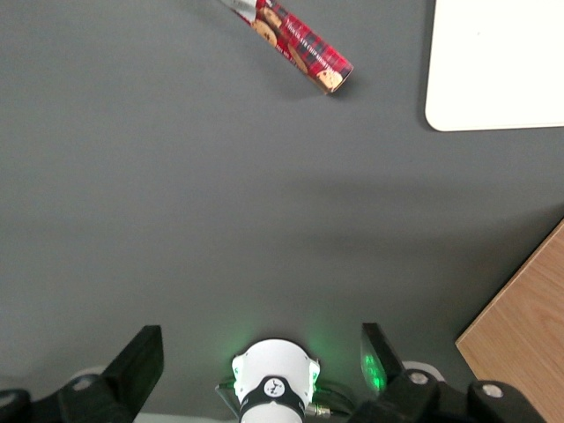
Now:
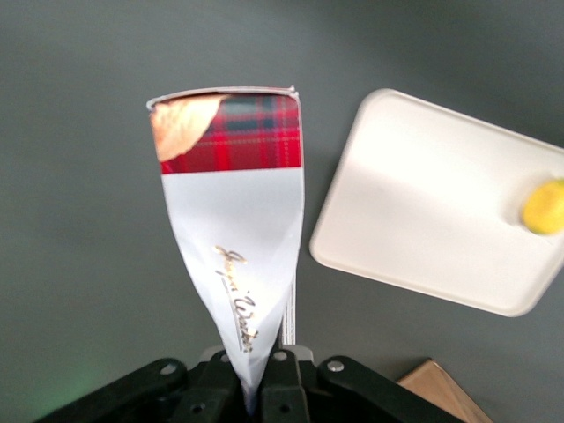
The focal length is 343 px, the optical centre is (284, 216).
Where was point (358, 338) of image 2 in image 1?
[495, 200]
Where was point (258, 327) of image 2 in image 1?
moved
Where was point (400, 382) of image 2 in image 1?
[553, 233]
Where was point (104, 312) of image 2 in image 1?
[253, 247]
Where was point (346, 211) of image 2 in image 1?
[449, 68]
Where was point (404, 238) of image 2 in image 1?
[516, 75]
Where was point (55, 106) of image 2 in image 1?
[171, 68]
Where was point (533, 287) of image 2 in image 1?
out of view
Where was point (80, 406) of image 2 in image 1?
on the gripper
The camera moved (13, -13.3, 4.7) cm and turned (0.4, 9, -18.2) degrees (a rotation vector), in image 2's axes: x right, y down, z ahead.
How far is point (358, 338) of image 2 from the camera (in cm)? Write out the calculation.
Same point in image 1: (495, 200)
Lens distortion: small
Without the rotation = (495, 200) rotated by (-0.4, -9, 18.2) degrees = (422, 257)
Parallax in y = 257 - 338 = -81 px
Pixels from centre = 257 - 216 = 41 px
Depth = (focal length * move down - pixels from centre * move ahead) / parallax = (343 * (-13.3) - 41 * 4.7) / (-81) = (-4561.9 - 192.7) / (-81) = -4754.6 / (-81) = 58.7 cm
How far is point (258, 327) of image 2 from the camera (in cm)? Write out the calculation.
Same point in image 1: it moved, so can't triangulate
Estimated depth: about 11.0 cm
